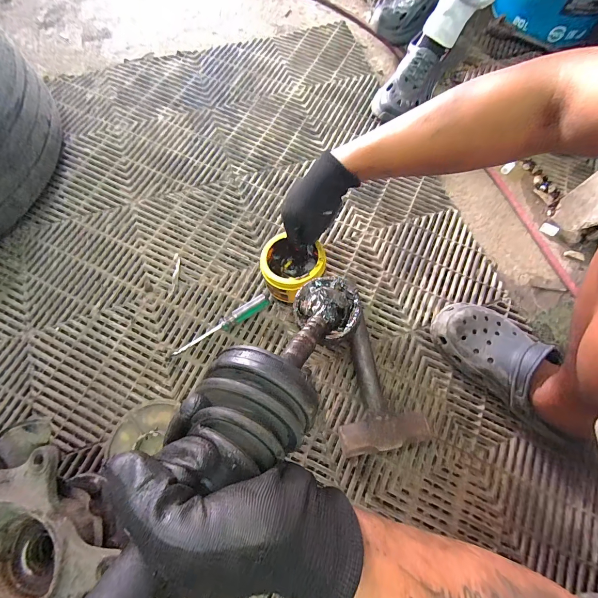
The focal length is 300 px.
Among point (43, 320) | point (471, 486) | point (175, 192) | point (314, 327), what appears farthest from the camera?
point (175, 192)

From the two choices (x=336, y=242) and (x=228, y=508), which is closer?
(x=228, y=508)

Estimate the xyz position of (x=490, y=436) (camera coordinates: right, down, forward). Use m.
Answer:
(0.291, 0.209, 0.456)

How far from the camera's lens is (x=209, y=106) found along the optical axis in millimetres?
649

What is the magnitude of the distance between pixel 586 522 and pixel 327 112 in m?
0.830

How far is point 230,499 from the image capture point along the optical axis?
15.0cm

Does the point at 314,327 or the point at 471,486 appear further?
the point at 471,486

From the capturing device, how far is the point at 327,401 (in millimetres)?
470

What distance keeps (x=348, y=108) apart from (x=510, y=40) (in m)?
0.469

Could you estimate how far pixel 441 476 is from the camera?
43.6 centimetres

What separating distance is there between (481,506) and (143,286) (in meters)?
0.615

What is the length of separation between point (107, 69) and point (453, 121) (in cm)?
75.5

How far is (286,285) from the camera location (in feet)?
1.493

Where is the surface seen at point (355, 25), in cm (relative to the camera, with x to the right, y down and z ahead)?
(14.1, -68.8, 75.6)

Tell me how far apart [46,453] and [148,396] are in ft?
0.458

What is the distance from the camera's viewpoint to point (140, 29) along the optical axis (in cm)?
71.6

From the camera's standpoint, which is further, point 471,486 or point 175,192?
point 175,192

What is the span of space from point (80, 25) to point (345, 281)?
89.0 centimetres

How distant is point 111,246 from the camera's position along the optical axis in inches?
20.97

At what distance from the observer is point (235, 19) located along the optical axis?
0.739 metres

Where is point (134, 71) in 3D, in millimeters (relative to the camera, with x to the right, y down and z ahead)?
(-363, -500, 661)

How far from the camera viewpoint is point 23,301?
494 millimetres

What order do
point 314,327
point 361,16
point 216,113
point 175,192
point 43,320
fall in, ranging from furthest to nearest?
point 361,16, point 216,113, point 175,192, point 43,320, point 314,327
